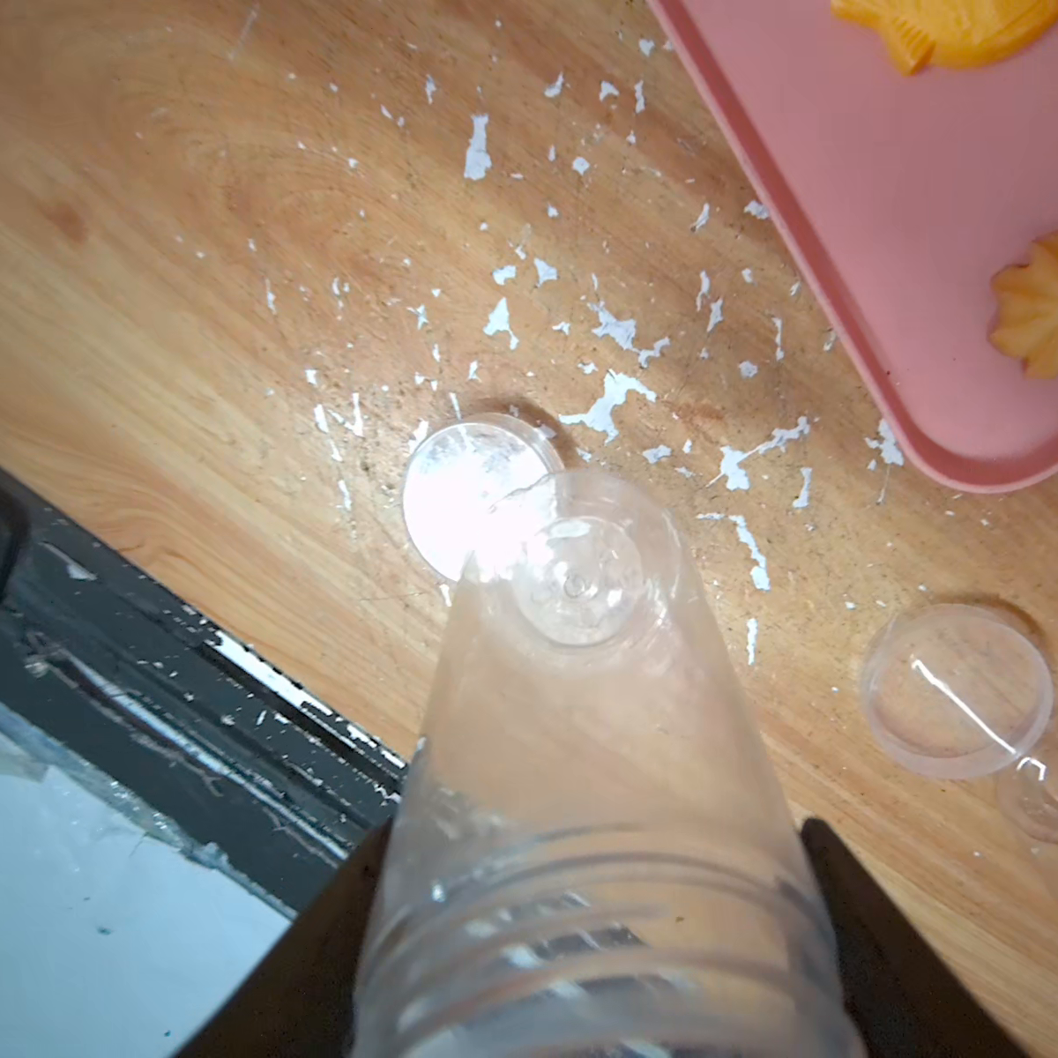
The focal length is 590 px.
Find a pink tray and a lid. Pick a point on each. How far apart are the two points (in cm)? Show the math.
Pink tray: at (910, 178), depth ≈ 19.2 cm
Lid: at (957, 685), depth ≈ 23.4 cm
Difference in the image plane ≈ 16.9 cm
Depth difference = 23.4 - 19.2 = 4.2 cm
Total distance = √(difference in the image plane² + depth difference²) = √(16.9² + 4.2²) = 17.4 cm
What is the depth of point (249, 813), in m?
0.309
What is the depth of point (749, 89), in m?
0.192
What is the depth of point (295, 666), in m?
0.279
